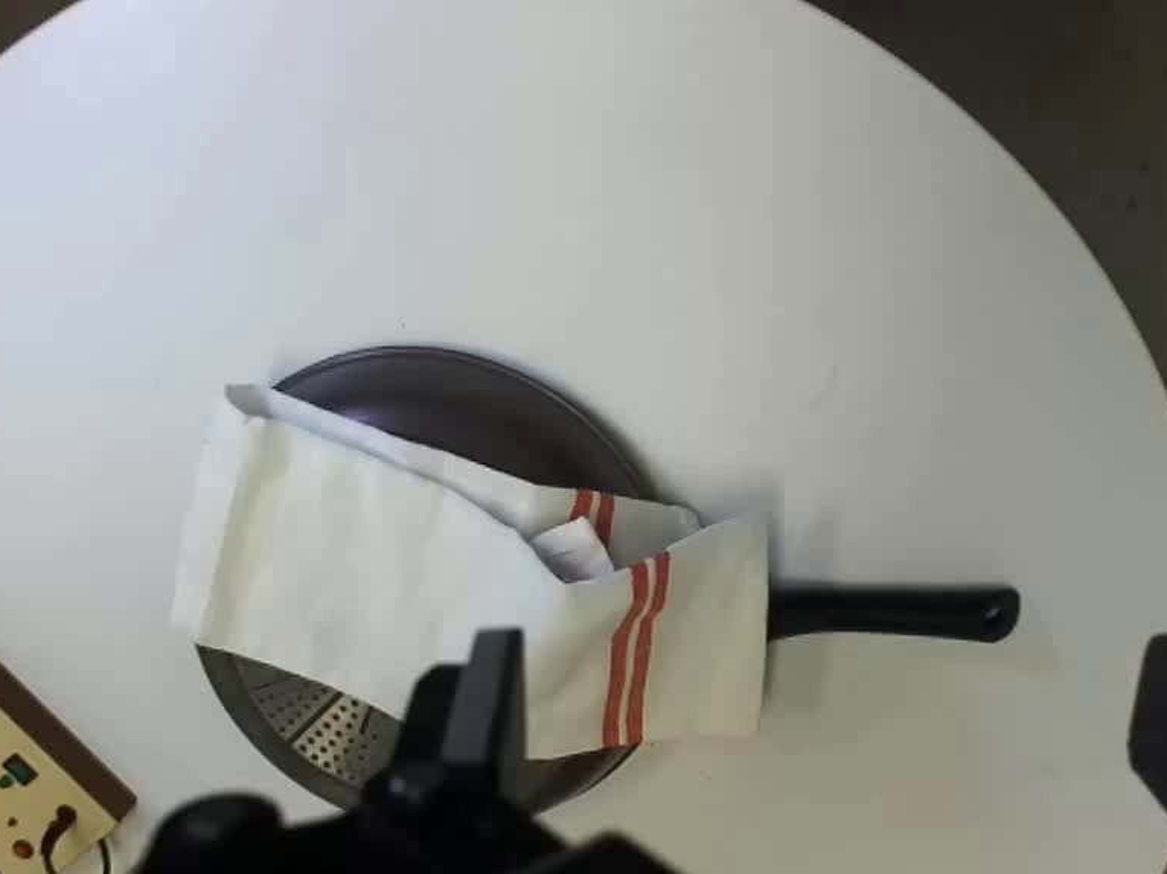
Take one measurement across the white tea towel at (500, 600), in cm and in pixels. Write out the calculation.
Physical span ≈ 33.2 cm
Opposite edges: (189, 513), (762, 673)
Span in the image = √((762 - 189)² + (673 - 513)²) = 595 px
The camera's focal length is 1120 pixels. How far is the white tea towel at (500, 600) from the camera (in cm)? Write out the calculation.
Depth = focal length · physical span / span in the image = 1120 · 33.2 / 595 = 62.5 cm
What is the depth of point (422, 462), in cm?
60.1
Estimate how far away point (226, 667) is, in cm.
67.7
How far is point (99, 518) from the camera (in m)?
0.709
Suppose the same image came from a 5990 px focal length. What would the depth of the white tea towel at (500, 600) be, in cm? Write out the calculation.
Depth = focal length · physical span / span in the image = 5990 · 33.2 / 595 = 334.2 cm
